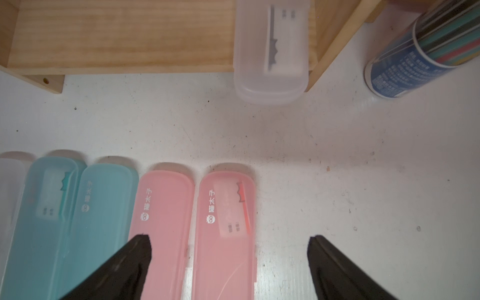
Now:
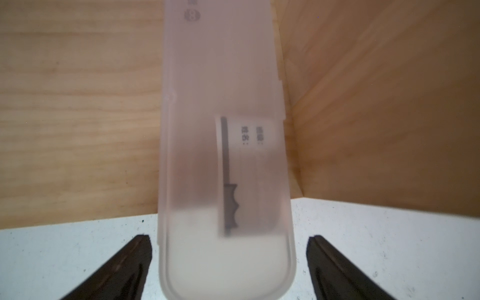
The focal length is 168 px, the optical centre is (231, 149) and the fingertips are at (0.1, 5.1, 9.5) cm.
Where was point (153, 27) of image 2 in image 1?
out of view
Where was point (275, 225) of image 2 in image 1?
[298, 63]
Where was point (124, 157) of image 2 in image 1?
[212, 34]
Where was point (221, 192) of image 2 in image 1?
[268, 43]
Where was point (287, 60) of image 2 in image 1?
out of view
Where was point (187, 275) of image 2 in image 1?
[248, 82]
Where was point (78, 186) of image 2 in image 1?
[188, 48]
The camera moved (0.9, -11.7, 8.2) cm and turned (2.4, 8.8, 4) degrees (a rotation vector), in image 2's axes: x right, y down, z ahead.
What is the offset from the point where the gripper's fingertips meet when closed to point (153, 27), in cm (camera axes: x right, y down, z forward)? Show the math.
Same point in image 1: out of view, so can't triangulate
Depth by eye ≈ 12.8 cm
Right of the camera ≈ -6.0 cm
Down from the camera ≈ -8.7 cm
From the fingertips = (right, down, depth) - fingertips = (-6.0, -8.7, 12.8) - (0.1, 5.1, 9.5) = (-6.1, -13.8, 3.3) cm
Between the fingers? no
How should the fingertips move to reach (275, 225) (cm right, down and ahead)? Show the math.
Same point in image 1: (298, 63)
Lens distortion: small, but non-square pixels can throw off triangulation
Depth by eye ≈ 9.5 cm
Right of the camera ≈ 2.5 cm
Down from the camera ≈ 4.0 cm
From the fingertips = (right, down, depth) - fingertips = (2.5, 4.0, 9.5) - (0.1, 5.1, 9.5) = (2.4, -1.1, 0.0) cm
Between the fingers? maybe
